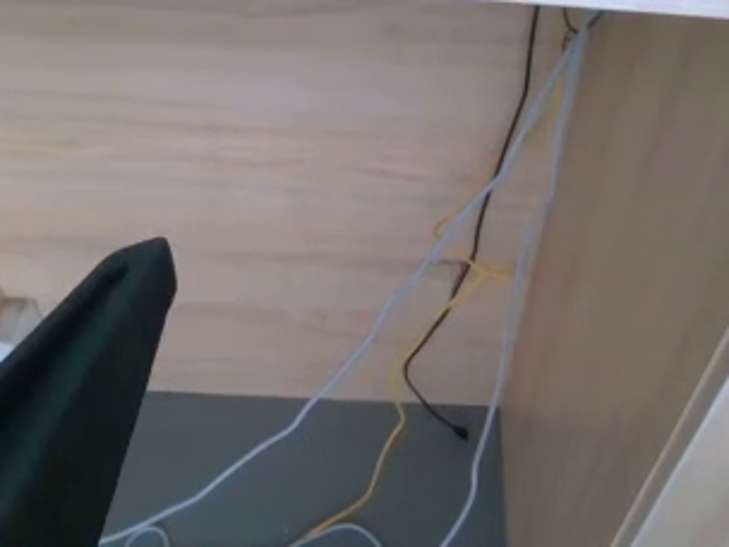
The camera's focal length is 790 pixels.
Q: Estimate depth: the spot at pixel (262, 413).
A: approx. 130.2 cm
Q: How far is the spot at pixel (375, 296) from me, looking through this camera?
A: approx. 114.8 cm
Q: Given the spot at pixel (571, 416) and the spot at pixel (181, 454), return the one closer to the camera.
A: the spot at pixel (571, 416)
Q: Report the depth value at the spot at pixel (725, 262).
A: approx. 43.9 cm
Q: Camera distance of the spot at pixel (15, 25)?
A: approx. 90.7 cm
Q: I need the actual distance from the spot at pixel (562, 89) to the spot at pixel (375, 296), not the on-screen one.
A: approx. 42.0 cm
Q: I want to know how far the spot at pixel (562, 89) is from the camera.
A: approx. 85.5 cm
Q: Next, the distance between the spot at pixel (262, 413) and the spot at pixel (725, 262).
A: approx. 96.4 cm
